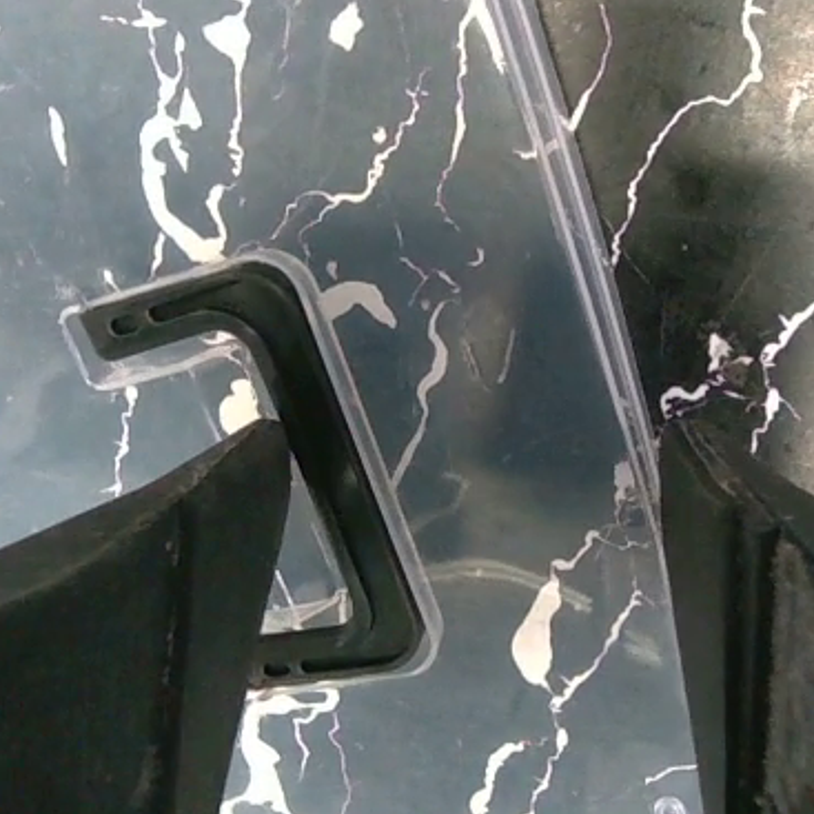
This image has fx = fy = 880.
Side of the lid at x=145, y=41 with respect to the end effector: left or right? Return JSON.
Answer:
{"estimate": "left"}
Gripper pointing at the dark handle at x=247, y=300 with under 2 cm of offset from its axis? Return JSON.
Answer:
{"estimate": false}
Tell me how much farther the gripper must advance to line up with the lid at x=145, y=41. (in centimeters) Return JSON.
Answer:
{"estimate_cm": 5.5}
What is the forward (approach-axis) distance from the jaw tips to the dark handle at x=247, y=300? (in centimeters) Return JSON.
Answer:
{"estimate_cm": 2.7}
